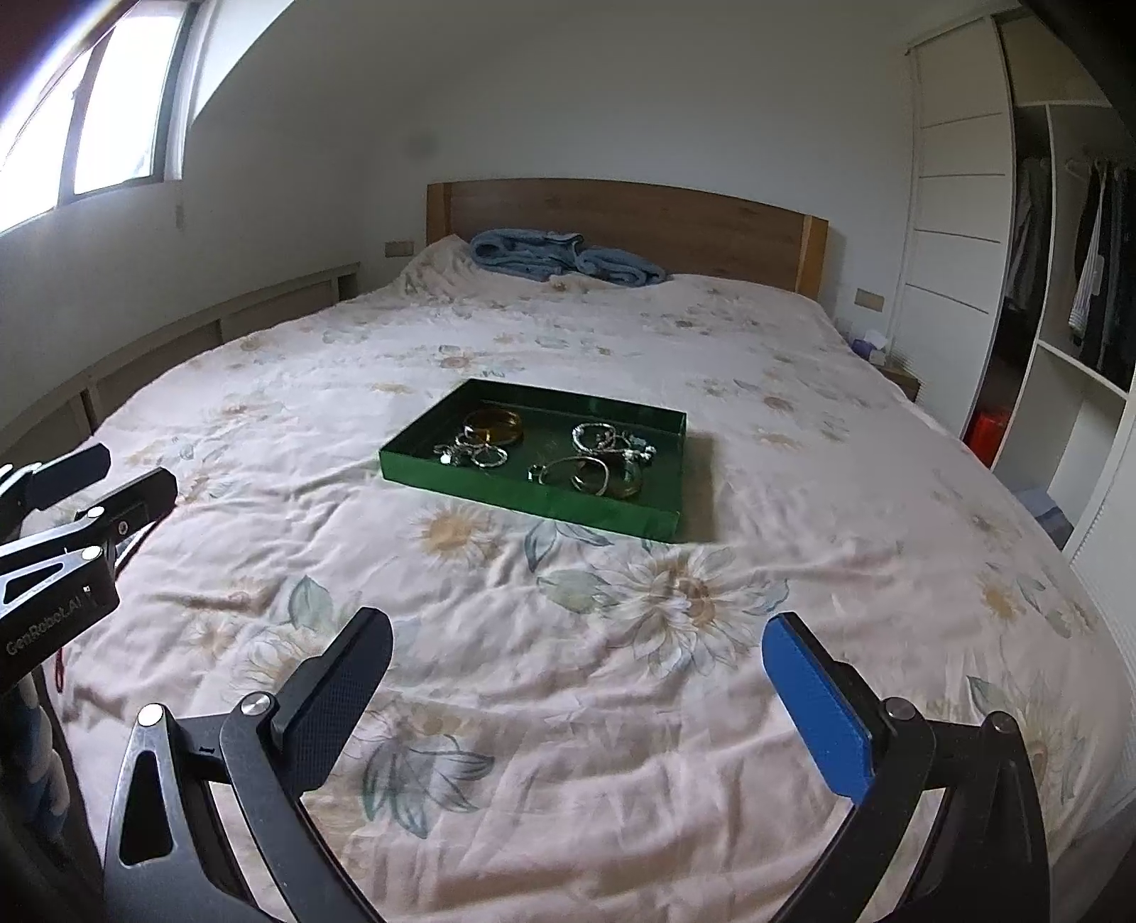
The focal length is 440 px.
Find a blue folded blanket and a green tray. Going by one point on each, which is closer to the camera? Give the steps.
Blue folded blanket: pixel (561, 260), depth: about 149.7 cm
Green tray: pixel (526, 490), depth: about 39.1 cm
Depths: 39.1 < 149.7
Answer: green tray
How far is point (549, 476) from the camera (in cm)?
45.1
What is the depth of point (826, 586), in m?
0.330
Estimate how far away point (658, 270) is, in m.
1.519
